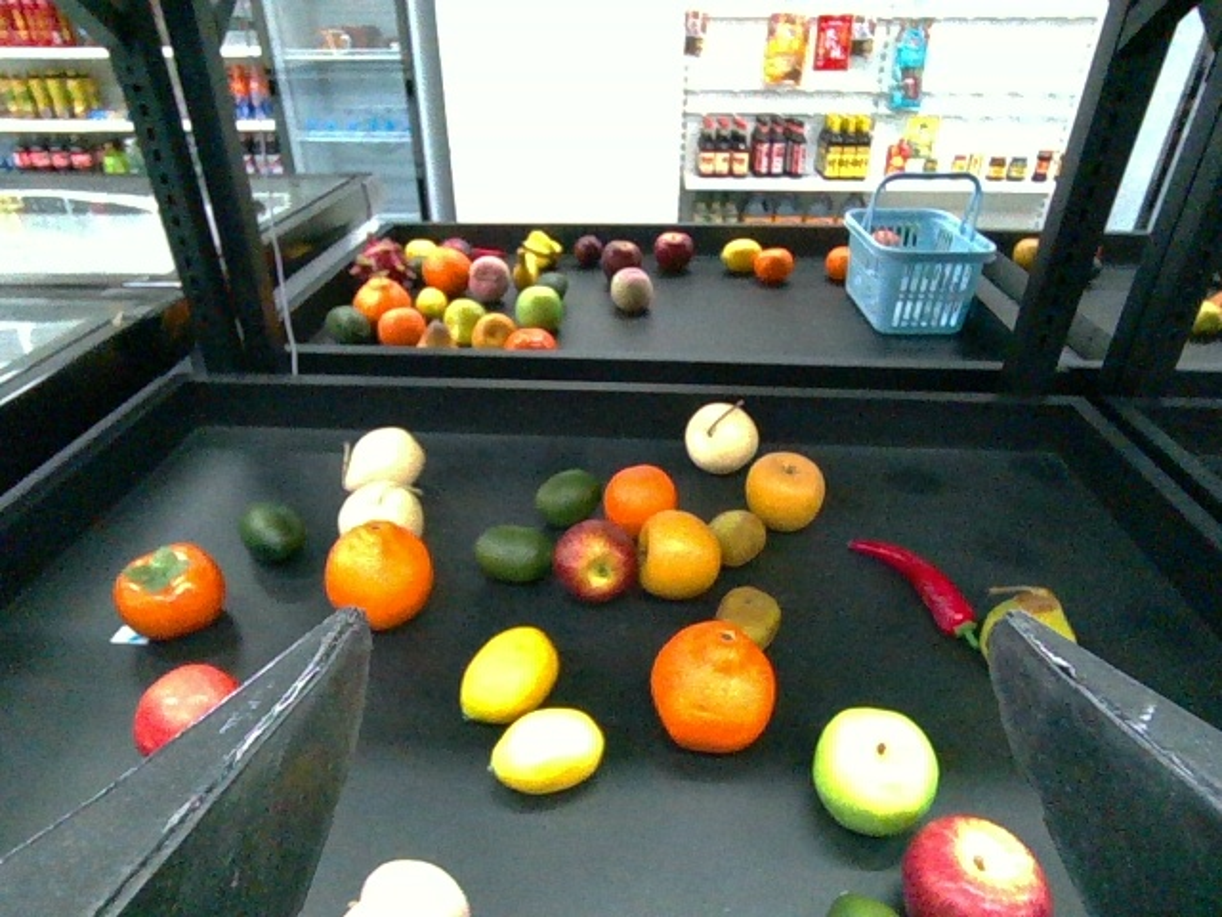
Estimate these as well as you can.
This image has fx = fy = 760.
Robot gripper fingers open to 5 in: is the orange at x=711, y=679 too wide to fit between them? Write 1 for yes and 0 for no. 0
Horizontally in the photo, is the path from the red apple at x=965, y=868 to the orange at x=711, y=679 to the right or to the left? left
which way should the green apple at x=875, y=763 move sideways to be horizontally centered in the image? one word please. left
Please say whether the green apple at x=875, y=763 is narrow enough for gripper fingers that open to 2.4 in. Write 1 for yes and 0 for no. 0
With the red chili at x=940, y=593 as the goal, is the required motion of the orange at x=711, y=679 to the left or to the right in the image? right
Toward the red chili at x=940, y=593: does the red apple at x=965, y=868 go closer to the camera or farther from the camera? farther
To be placed on the orange at x=711, y=679, does the red apple at x=965, y=868 have to go down or up in the frame? up
Picture-wise, does getting the red chili at x=940, y=593 to the red apple at x=965, y=868 require moving it down or up? down
